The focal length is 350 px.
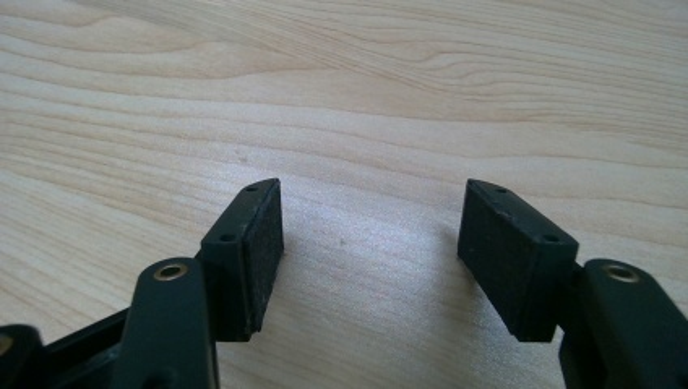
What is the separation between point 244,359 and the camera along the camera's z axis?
9.3 centimetres

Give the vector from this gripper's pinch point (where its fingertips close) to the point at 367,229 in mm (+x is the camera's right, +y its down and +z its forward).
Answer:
(-1, 5, -1)

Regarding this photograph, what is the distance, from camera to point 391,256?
0.107 meters

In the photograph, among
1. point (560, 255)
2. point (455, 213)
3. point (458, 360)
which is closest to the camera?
point (560, 255)

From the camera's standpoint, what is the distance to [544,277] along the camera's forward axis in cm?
6.7

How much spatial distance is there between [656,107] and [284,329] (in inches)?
6.36

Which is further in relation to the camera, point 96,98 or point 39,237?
point 96,98

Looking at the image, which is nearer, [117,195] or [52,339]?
[52,339]

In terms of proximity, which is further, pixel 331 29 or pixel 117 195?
pixel 331 29

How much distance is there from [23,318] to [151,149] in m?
0.061

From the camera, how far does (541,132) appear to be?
0.131 m

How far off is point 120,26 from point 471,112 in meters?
0.158

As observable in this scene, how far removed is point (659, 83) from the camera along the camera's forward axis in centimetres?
14.4

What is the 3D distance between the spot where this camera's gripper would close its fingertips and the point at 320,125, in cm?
4.1

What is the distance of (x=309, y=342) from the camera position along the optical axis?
0.311 feet

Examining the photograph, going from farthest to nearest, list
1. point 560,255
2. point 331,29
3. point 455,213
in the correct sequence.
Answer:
point 331,29 > point 455,213 > point 560,255

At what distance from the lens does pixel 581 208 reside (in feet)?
0.379

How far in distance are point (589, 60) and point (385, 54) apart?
0.289 ft

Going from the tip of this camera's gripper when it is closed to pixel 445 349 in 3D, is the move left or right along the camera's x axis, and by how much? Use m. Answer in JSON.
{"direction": "right", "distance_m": 0.019}

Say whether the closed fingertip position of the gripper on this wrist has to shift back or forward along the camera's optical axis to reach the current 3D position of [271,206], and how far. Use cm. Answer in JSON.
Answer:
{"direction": "back", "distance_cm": 2.8}

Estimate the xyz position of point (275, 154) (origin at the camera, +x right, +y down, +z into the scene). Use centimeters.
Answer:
(-2.4, -1.4, 12.5)

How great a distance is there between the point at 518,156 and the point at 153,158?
5.09 inches

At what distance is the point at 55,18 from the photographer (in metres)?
0.161

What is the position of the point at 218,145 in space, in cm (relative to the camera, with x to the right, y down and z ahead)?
(-4.5, -1.8, 12.6)

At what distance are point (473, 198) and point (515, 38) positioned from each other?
0.109m

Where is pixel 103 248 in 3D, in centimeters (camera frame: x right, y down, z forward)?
(-7.4, 1.7, 10.7)

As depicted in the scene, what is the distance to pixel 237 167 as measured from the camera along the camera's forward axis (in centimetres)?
12.2
